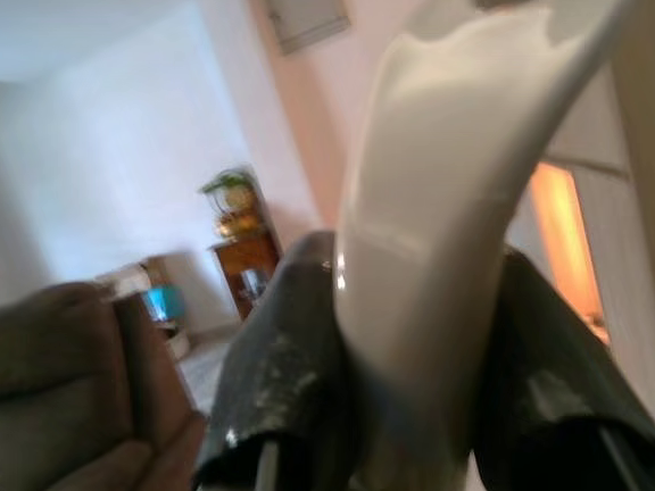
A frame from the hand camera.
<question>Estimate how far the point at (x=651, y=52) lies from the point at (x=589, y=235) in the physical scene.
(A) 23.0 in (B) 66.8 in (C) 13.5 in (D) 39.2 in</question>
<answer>(A) 23.0 in</answer>
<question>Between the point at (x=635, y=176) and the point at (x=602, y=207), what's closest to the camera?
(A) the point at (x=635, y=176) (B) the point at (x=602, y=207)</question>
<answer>(A) the point at (x=635, y=176)</answer>
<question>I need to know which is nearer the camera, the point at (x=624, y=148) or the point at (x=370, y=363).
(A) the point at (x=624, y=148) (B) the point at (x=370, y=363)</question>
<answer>(B) the point at (x=370, y=363)</answer>
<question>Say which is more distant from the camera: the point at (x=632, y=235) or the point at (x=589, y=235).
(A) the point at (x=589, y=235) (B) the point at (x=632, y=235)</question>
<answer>(A) the point at (x=589, y=235)</answer>
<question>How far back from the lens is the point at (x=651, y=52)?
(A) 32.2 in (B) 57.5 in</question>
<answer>(A) 32.2 in</answer>
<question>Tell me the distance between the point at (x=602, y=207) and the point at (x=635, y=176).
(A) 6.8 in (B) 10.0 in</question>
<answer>(B) 10.0 in</answer>
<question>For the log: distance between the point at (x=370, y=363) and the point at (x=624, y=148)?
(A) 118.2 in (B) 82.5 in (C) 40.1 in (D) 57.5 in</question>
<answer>(C) 40.1 in</answer>
